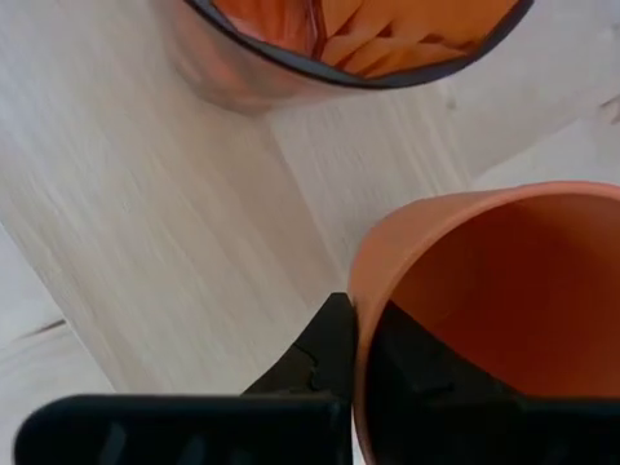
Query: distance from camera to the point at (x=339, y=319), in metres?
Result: ~0.081 m
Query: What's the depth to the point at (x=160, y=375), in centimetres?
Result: ~18.4 cm
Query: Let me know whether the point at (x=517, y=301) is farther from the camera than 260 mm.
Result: No
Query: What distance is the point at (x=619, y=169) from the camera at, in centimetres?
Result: ~33.8 cm
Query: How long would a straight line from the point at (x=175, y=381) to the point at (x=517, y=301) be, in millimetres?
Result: ~145 mm
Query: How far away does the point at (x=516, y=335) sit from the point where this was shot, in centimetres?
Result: ~13.5 cm
